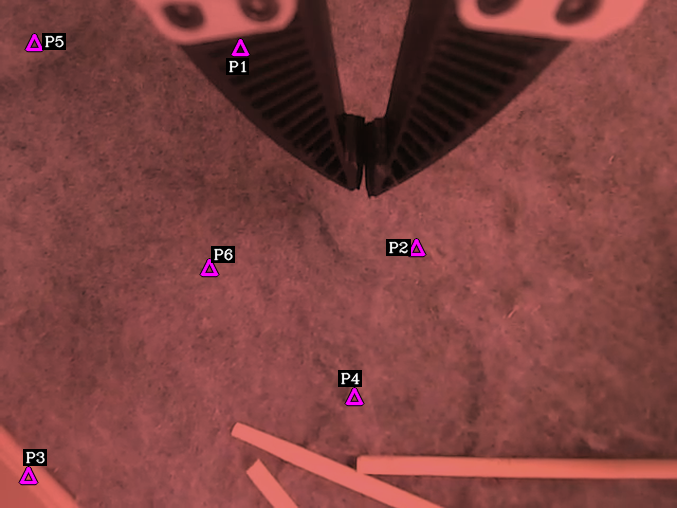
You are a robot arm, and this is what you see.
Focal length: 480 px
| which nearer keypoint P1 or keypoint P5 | keypoint P1 |
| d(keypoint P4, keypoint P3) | 114 mm |
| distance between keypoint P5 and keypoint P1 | 135 mm |
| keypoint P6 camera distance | 165 mm |
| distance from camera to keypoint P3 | 161 mm |
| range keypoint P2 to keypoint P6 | 71 mm |
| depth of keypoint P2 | 157 mm |
